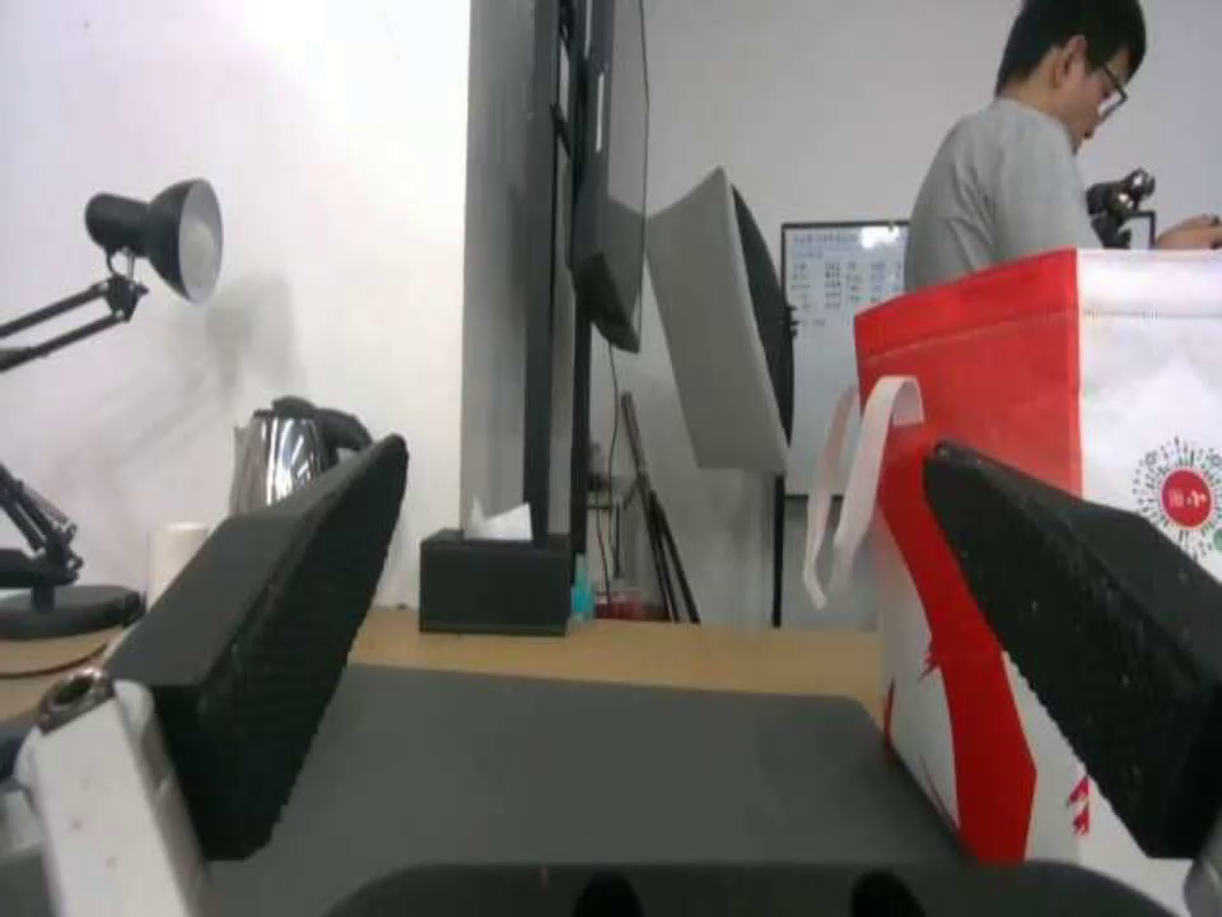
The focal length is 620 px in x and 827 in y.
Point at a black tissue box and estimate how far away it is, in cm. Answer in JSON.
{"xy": [481, 587], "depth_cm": 84.8}
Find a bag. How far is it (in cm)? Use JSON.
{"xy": [1071, 364], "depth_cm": 31.7}
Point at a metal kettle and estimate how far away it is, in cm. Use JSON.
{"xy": [290, 441], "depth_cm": 85.6}
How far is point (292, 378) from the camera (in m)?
0.984
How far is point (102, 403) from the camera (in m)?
1.014
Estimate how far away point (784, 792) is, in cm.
48.7
